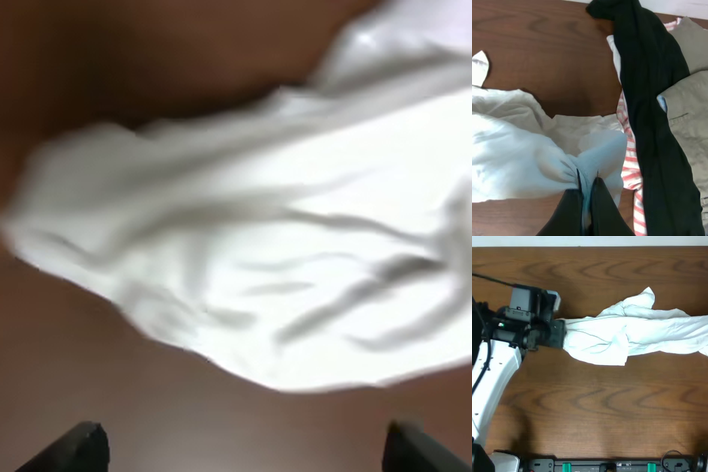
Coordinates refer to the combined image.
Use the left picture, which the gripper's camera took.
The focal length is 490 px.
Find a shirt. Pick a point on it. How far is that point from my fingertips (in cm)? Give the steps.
Where the fingertips would meet: at (229, 444), depth: about 9.5 cm
Shirt: at (354, 226), depth: about 26.6 cm
Forward = object depth - fingertip depth = 26.6 - 9.5 = 17.1 cm
Right of the fingertips: about 6.6 cm
Down from the fingertips: about -5.9 cm
Straight-line distance = sqrt(forward^2 + right^2 + down^2) = sqrt(17.1^2 + 6.6^2 + (-5.9)^2) = 19.3 cm
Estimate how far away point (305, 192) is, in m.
0.262
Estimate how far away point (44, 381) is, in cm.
23.6
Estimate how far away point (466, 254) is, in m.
0.269
